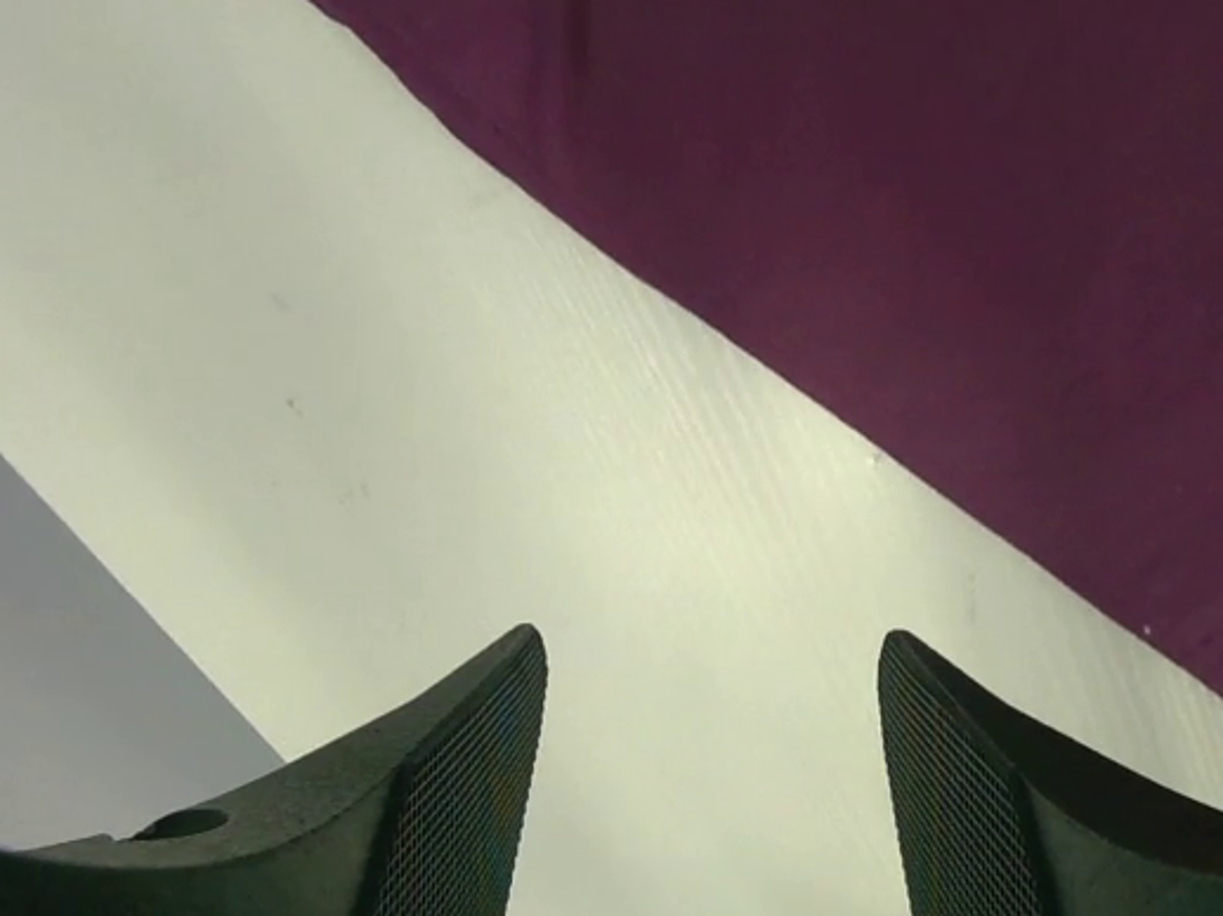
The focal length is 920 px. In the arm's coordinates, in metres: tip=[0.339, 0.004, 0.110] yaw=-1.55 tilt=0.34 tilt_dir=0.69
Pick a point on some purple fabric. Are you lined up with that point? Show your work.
Purple fabric: pixel (1091, 223)
Where the gripper would land: (801, 387)
Gap right in the image ≈ 0.060 m
Gap up in the image ≈ 0.045 m
Image right, in the arm's axes = (cos(yaw), sin(yaw)) = (cos(-1.55), sin(-1.55)) = (0.021, -1.000)
Image up, in the arm's axes = (-sin(yaw), cos(yaw)) = (1.000, 0.021)
Move = gap right × image right + gap up × image up = 0.060 × (0.021, -1.000) + 0.045 × (1.000, 0.021) = (0.046, -0.059) m
New position = tip + move = (0.339, 0.004) + (0.046, -0.059) = (0.385, -0.055) m
Distance to move = √(0.046² + (-0.059)²) = 0.075 m
Lined up (within 0.02 m)? 0.075 ≥ 0.02, so no
